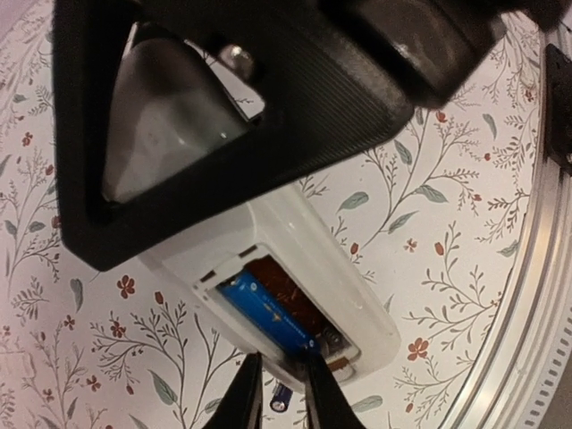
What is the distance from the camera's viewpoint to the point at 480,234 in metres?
0.219

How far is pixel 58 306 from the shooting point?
0.667 feet

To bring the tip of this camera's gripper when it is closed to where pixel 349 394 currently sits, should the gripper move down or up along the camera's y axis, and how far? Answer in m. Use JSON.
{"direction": "down", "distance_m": 0.083}

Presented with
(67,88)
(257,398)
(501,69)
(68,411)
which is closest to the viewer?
(67,88)

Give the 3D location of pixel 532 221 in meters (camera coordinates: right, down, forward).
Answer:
(0.235, 0.010, 0.222)

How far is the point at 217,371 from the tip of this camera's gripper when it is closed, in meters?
0.131

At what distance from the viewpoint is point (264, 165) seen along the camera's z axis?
0.048 meters

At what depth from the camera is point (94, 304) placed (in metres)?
0.205

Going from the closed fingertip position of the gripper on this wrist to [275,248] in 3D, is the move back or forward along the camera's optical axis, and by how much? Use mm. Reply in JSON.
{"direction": "back", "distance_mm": 18}

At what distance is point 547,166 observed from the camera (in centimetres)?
23.4

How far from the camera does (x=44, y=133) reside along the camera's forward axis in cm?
23.7

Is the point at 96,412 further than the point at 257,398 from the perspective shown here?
Yes

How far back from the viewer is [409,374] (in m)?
0.196

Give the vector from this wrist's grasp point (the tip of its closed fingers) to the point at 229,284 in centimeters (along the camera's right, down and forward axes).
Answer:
(-1.5, -3.2, -1.1)

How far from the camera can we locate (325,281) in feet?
0.265

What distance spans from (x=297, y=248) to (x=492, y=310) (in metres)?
0.228

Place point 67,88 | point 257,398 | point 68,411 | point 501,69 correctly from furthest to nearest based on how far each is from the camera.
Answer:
point 501,69 → point 68,411 → point 257,398 → point 67,88

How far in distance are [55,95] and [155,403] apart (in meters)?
0.232

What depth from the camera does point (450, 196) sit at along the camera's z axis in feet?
0.742

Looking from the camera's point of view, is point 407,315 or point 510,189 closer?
point 407,315

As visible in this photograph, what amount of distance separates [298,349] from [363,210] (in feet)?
0.486

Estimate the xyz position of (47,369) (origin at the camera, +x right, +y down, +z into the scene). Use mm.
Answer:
(-210, 142, 190)

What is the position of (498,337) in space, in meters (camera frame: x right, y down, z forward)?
(0.183, 0.108, 0.200)

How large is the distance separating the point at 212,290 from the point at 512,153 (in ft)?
0.979

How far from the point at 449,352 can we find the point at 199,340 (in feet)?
0.630

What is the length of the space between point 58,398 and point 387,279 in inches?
11.89

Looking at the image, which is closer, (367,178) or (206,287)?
(206,287)
